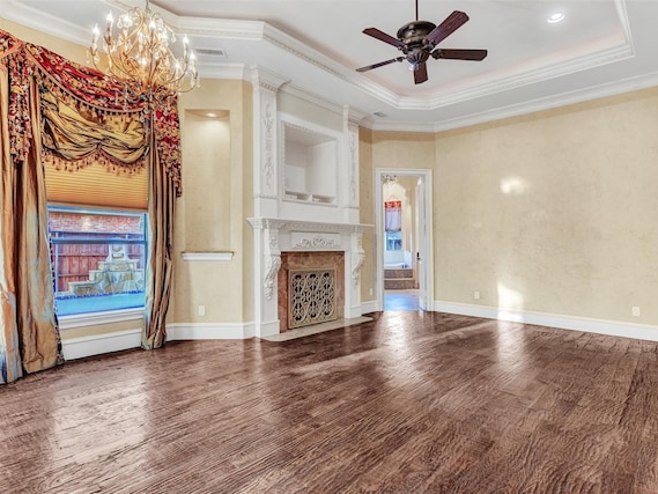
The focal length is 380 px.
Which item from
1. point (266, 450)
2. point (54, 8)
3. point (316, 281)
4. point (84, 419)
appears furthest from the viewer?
point (316, 281)

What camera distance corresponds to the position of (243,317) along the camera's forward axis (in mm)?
4673

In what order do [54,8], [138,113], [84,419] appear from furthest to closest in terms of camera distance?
[138,113]
[54,8]
[84,419]

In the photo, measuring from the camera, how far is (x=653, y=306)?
4537mm

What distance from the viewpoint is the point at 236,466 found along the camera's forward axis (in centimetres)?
200

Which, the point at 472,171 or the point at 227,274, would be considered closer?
the point at 227,274

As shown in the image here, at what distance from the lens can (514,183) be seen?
18.7ft

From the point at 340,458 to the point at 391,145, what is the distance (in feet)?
17.9

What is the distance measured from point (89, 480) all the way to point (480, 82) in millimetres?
5924

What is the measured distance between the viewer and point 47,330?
3.58m

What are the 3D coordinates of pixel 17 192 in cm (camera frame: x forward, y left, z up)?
(340, 268, 47)

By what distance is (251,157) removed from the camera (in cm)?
472

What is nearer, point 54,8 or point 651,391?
point 651,391

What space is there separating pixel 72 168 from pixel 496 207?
217 inches

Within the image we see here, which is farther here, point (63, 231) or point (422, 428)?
point (63, 231)

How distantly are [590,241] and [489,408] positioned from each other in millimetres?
3561

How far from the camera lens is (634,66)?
433cm

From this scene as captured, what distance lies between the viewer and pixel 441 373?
3.39 metres

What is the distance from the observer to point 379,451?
212 cm

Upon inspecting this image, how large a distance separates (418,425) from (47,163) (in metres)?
3.90

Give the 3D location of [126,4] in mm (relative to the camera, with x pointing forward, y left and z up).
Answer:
(3492, 1810, 2178)

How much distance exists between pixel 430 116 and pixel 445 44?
1827 millimetres

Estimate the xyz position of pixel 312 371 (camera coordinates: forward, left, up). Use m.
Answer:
(3.45, 0.14, -1.12)
